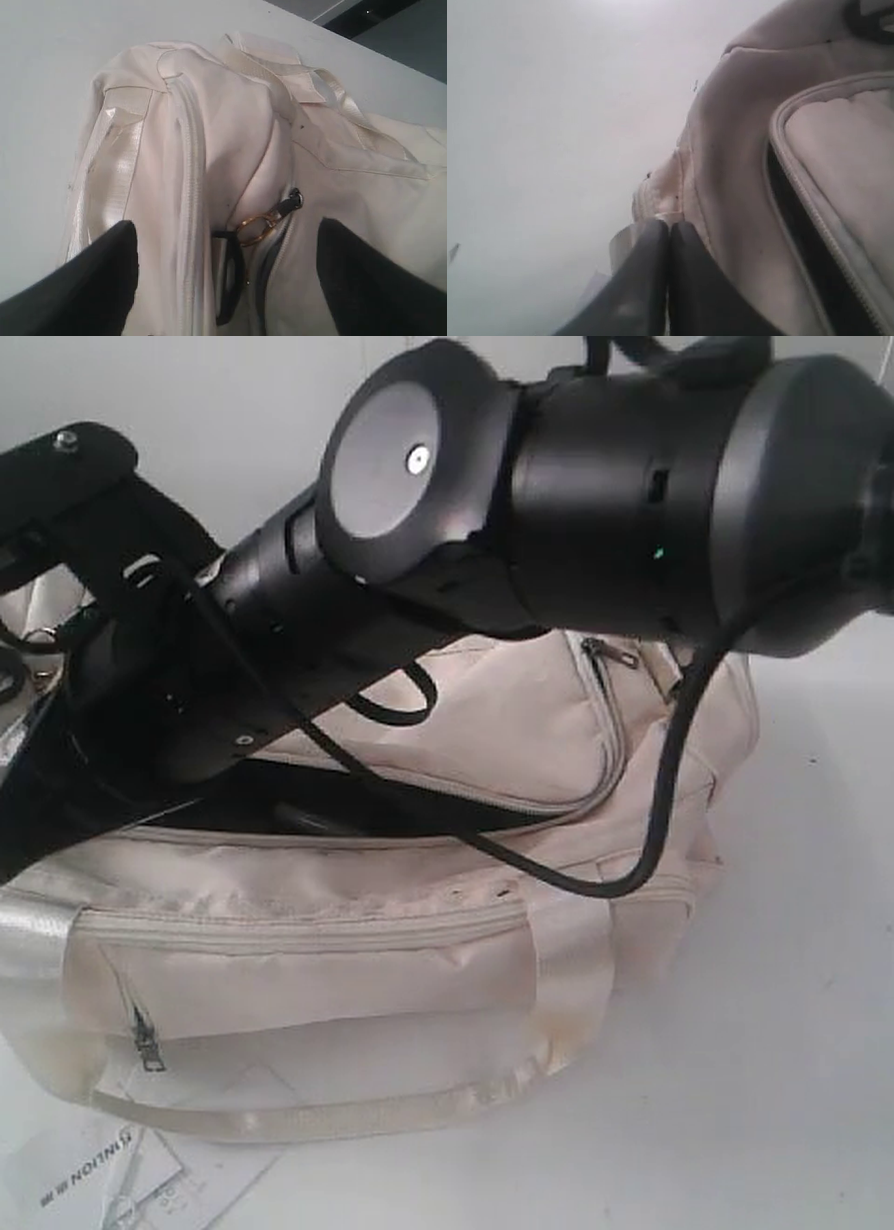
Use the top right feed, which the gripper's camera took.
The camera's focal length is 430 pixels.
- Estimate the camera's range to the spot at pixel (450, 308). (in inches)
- 12.2 inches
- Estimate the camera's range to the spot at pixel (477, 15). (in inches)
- 17.4 inches
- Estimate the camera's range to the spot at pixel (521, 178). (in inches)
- 13.8 inches
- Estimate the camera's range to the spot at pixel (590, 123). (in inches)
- 14.5 inches
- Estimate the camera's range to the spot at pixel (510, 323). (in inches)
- 11.8 inches
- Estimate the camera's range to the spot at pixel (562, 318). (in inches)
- 11.8 inches
